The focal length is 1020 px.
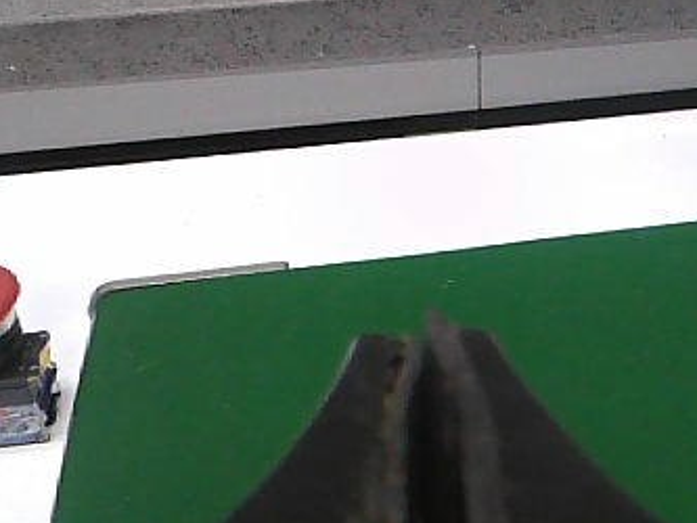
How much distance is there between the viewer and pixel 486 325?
38.7 centimetres

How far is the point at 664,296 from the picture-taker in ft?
1.269

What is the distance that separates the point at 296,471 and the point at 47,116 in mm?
548

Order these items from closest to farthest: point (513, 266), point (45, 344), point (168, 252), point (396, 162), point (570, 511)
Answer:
point (570, 511) → point (513, 266) → point (45, 344) → point (168, 252) → point (396, 162)

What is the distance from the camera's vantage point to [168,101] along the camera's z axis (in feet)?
1.947

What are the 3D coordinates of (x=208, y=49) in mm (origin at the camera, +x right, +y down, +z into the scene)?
(-78, -117, 565)

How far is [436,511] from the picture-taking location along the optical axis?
11.1 cm

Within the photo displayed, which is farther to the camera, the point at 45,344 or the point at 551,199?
the point at 551,199

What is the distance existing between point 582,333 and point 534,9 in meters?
0.243

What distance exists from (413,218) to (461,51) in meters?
0.104

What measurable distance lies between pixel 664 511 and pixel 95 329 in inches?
8.62

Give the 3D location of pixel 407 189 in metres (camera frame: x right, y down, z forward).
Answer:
(0.032, -0.040, 0.566)

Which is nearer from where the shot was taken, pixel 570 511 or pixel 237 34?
pixel 570 511

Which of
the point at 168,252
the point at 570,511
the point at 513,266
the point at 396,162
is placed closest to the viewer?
the point at 570,511

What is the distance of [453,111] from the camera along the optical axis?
1.996 ft

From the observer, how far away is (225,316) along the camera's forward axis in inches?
15.94

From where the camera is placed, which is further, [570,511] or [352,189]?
[352,189]

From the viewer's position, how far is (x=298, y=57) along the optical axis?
0.571 metres

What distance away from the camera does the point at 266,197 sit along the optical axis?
0.573 metres

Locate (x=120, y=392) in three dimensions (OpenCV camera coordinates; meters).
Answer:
(-0.081, 0.046, 0.381)

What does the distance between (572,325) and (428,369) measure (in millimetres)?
277

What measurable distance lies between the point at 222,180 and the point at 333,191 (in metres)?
0.066

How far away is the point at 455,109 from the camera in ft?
1.992
